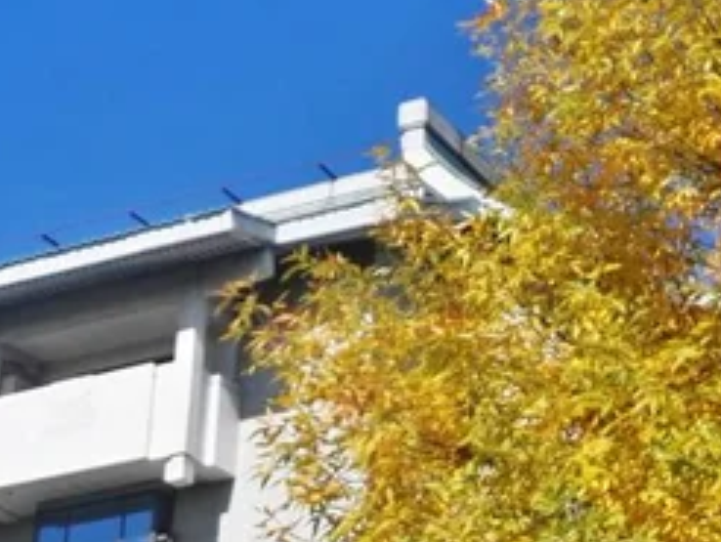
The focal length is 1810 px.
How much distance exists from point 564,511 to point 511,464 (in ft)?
1.35

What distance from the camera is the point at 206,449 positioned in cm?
2396

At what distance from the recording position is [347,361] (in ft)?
33.2

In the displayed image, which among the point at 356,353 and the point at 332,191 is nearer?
the point at 356,353

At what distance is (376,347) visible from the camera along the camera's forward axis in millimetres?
10081

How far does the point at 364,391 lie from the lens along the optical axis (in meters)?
9.97

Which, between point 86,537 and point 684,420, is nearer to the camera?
point 684,420

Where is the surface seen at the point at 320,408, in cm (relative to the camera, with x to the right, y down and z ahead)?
(-24, 83, 1099)

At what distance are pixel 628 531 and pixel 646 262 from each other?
197cm

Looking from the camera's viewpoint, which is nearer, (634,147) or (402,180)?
(634,147)

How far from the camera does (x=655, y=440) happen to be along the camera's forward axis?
7.48m

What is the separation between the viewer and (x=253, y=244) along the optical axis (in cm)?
2437

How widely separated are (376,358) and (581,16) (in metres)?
2.34

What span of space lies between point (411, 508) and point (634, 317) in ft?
4.94

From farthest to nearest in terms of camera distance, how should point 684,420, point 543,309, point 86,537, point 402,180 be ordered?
point 86,537, point 402,180, point 543,309, point 684,420

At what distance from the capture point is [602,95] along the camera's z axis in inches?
348

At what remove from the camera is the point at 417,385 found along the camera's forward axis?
9482 millimetres

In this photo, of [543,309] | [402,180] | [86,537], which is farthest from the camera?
[86,537]

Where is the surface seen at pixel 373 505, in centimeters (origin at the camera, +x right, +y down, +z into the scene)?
(7, 121, 941)

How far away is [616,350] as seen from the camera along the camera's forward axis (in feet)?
26.3

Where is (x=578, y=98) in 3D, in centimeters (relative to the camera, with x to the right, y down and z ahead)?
(107, -85, 880)

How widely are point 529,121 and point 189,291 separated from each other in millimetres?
15352

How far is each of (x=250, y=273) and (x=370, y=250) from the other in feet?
5.44
